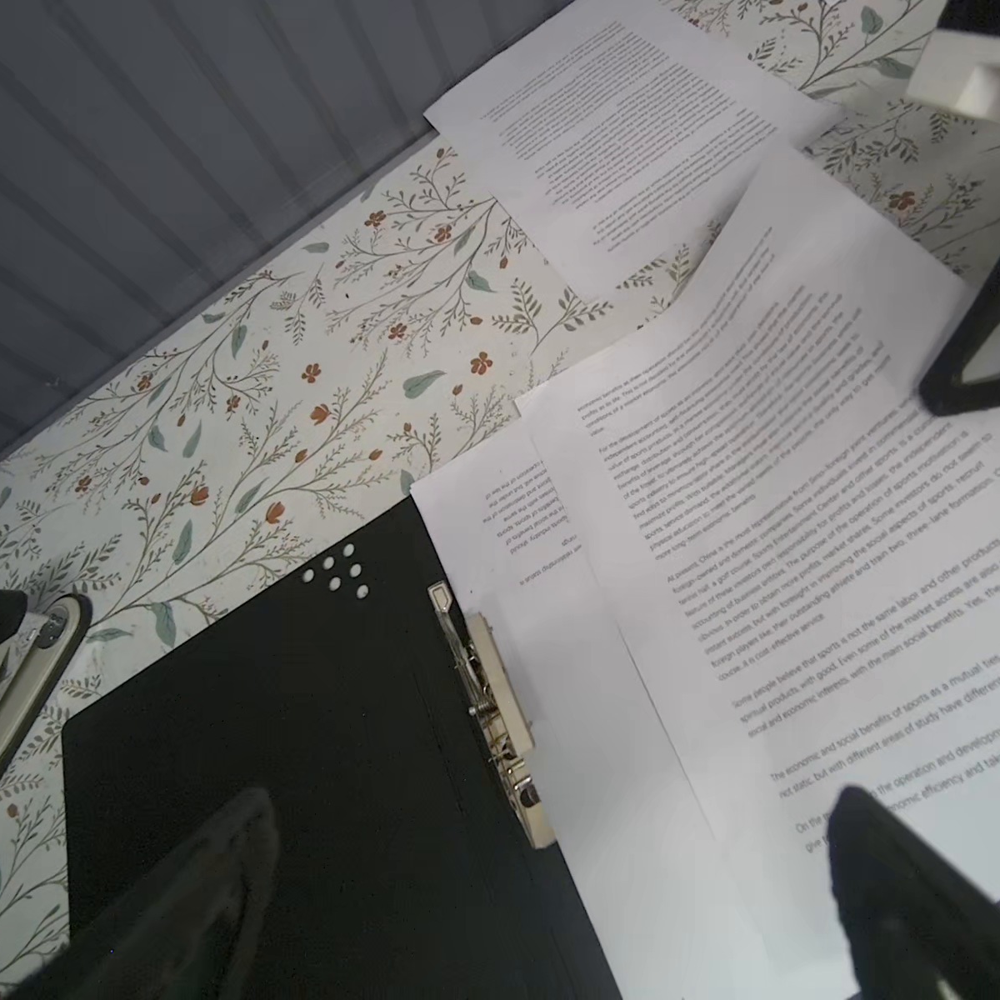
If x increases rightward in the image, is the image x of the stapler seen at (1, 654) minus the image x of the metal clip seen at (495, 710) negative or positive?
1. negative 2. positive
1
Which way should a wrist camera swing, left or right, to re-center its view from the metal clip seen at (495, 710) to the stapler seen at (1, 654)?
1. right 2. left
2
